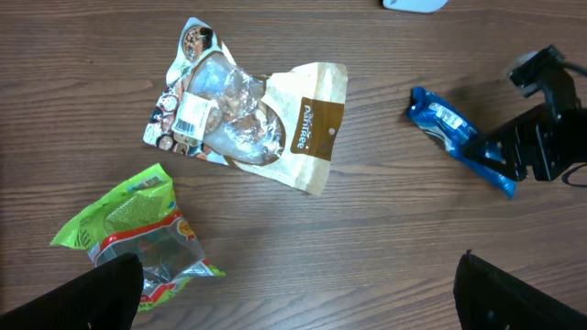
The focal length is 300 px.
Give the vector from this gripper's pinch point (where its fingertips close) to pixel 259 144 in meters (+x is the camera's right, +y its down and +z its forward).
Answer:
(-0.042, -0.060, 0.265)

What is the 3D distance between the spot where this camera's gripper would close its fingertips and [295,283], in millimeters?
310

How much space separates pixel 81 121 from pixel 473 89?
20.76 inches

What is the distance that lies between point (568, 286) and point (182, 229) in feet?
1.83

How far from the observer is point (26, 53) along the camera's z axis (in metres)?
0.35

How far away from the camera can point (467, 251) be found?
16.53 inches

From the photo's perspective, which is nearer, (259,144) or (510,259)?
(259,144)

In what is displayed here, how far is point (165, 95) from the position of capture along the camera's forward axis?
34.0 cm

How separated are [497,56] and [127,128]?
1.728ft

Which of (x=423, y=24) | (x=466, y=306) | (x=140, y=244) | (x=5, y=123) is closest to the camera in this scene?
(x=466, y=306)

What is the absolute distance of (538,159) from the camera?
1.018 feet

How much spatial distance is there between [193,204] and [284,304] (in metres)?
0.17

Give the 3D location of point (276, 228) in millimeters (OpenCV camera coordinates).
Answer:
(-24, 80, 382)

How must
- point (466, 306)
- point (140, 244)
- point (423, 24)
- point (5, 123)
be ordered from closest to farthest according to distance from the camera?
1. point (466, 306)
2. point (140, 244)
3. point (5, 123)
4. point (423, 24)

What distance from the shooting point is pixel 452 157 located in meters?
0.42

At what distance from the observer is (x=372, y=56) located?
0.41 meters

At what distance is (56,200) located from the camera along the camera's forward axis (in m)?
0.34

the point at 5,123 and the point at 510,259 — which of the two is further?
the point at 510,259

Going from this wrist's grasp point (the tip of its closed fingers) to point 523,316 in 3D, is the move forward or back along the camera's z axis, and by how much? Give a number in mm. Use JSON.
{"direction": "back", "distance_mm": 35}

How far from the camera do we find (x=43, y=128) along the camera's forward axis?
1.137 feet

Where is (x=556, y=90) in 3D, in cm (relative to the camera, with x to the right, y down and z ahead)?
(26.9, -7.8, 30.4)

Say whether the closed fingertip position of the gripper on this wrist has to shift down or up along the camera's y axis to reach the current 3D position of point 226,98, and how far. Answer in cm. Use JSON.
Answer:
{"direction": "up", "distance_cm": 11.2}

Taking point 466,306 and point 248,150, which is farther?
point 248,150

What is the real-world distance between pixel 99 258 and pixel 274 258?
191 mm

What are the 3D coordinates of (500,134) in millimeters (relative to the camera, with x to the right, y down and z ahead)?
(232, -36, 334)

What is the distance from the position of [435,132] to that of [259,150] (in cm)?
24.3

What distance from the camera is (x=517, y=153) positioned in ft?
1.06
